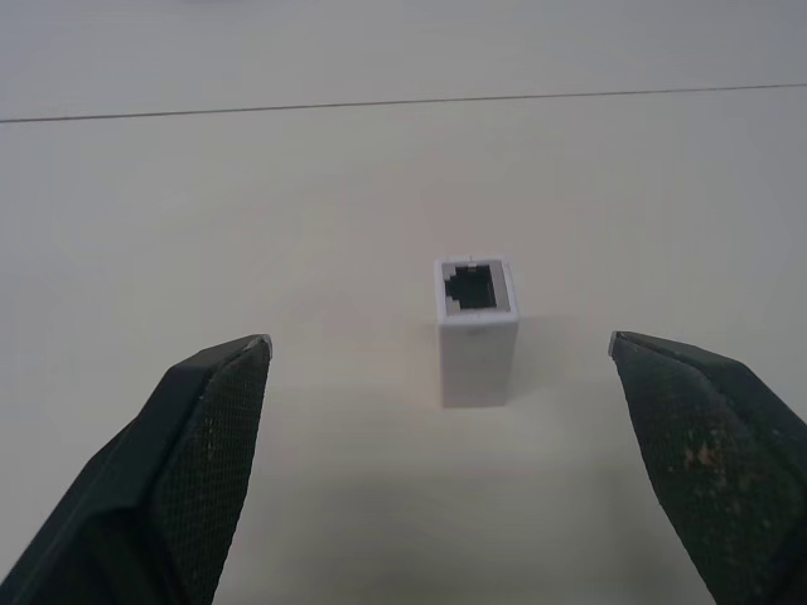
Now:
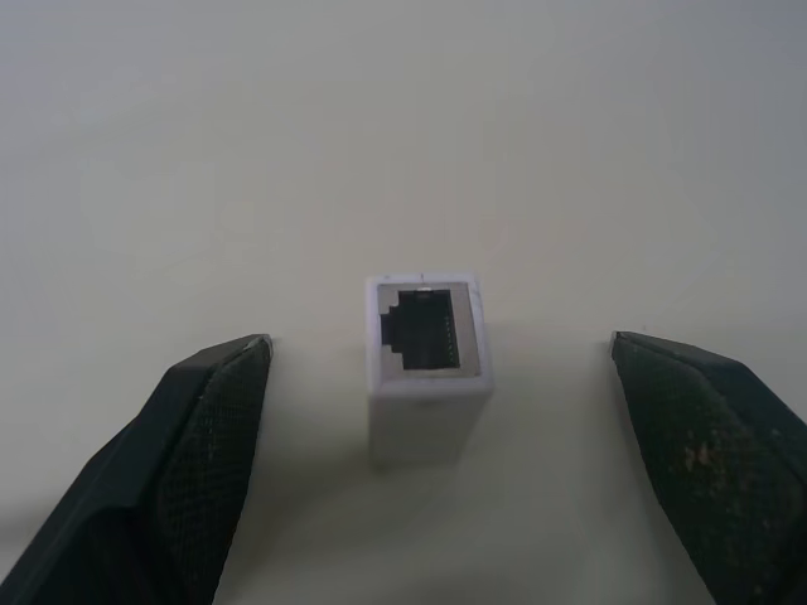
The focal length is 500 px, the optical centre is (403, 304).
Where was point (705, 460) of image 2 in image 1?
on the gripper
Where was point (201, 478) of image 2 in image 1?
on the gripper
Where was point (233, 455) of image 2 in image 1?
on the gripper
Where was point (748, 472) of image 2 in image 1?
on the gripper
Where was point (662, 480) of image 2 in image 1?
on the gripper
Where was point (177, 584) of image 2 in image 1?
on the gripper
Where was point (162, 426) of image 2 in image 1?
on the gripper
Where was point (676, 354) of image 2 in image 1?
on the gripper
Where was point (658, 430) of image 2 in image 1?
on the gripper
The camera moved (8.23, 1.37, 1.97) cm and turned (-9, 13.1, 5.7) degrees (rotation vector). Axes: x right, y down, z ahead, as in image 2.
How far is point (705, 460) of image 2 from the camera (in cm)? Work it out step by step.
Same point in image 1: it moves with the camera, so can't triangulate
Depth: about 7.0 cm
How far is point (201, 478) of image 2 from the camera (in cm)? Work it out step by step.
Same point in image 1: it moves with the camera, so can't triangulate
Depth: about 6.7 cm
